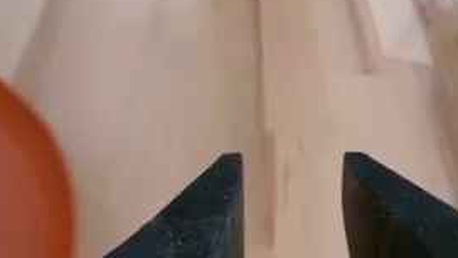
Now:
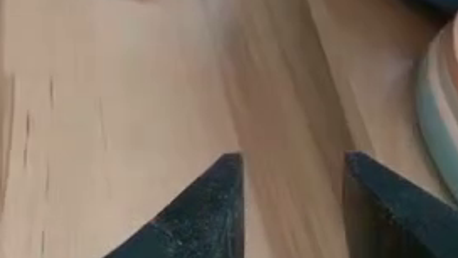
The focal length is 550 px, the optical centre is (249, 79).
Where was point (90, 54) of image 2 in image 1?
[328, 119]
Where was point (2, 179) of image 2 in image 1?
[271, 214]
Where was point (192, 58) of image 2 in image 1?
[411, 127]
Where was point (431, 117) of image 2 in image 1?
out of view
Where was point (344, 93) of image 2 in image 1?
out of view
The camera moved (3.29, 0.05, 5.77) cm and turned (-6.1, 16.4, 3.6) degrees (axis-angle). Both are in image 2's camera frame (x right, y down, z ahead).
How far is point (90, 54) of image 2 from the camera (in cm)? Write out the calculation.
Match in image 1: (328, 119)
Lens distortion: small
Corrected for the turn = (328, 119) rotated by (6.1, -16.4, -3.6) degrees = (170, 60)
Disparity in x = 170 − 90 = 80 px
Pixels from centre = 170 − 249 = -79 px
Depth = (focal length × move right − pixels from centre × move ahead) / disparity = (550 × 3.29 − (-79) × 5.77) / 80 = (1809.5 − (-455.83)) / 80 = 2265.33 / 80 = 28.3 cm
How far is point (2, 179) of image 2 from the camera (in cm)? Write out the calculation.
Match in image 1: (271, 214)
Lens distortion: small
Corrected for the turn = (271, 214) rotated by (6.1, -16.4, -3.6) degrees = (119, 159)
Disparity in x = 119 − 2 = 117 px
Pixels from centre = 119 − 249 = -130 px
Depth = (focal length × move right − pixels from centre × move ahead) / disparity = (550 × 3.29 − (-130) × 5.77) / 117 = (1809.5 − (-750.1)) / 117 = 2559.6 / 117 = 21.9 cm
